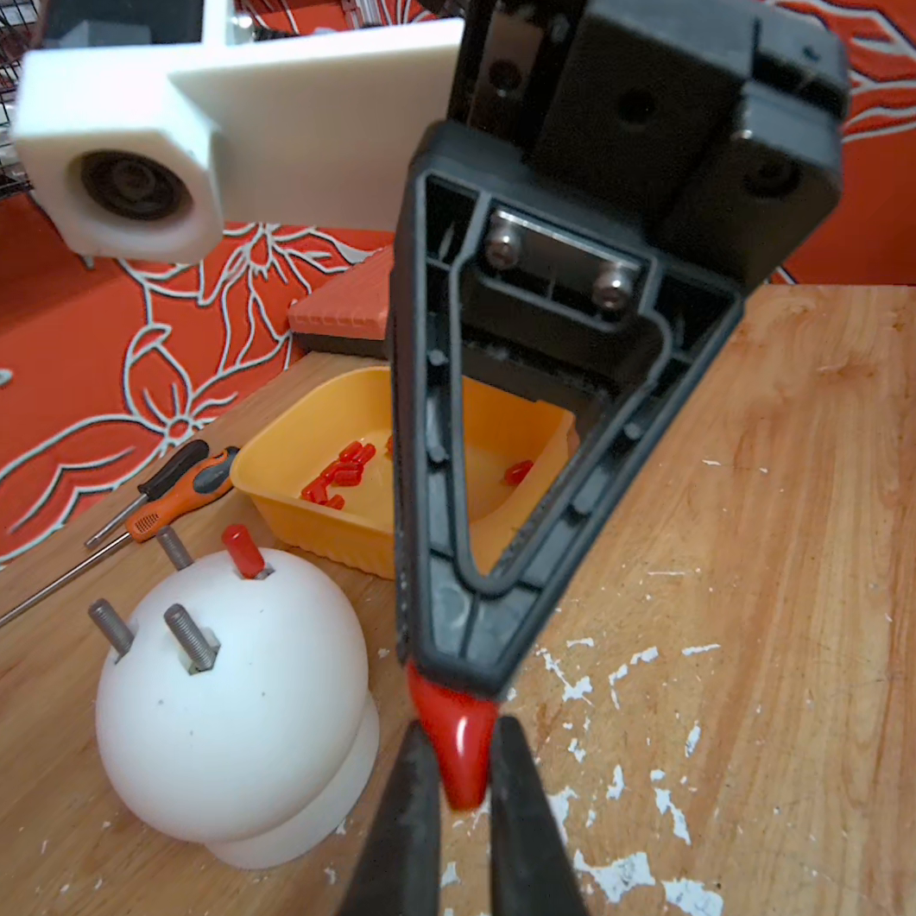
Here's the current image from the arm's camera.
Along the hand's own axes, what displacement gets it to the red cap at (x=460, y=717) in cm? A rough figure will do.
left by 0 cm, up by 1 cm, back by 0 cm
